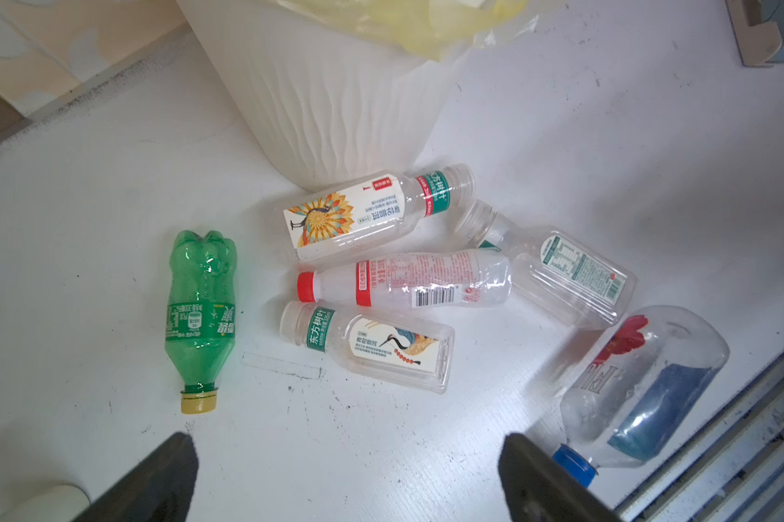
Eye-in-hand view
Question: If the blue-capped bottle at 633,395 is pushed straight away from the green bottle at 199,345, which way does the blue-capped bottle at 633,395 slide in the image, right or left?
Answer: Right

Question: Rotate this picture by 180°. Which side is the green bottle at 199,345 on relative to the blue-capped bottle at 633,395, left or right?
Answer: Right

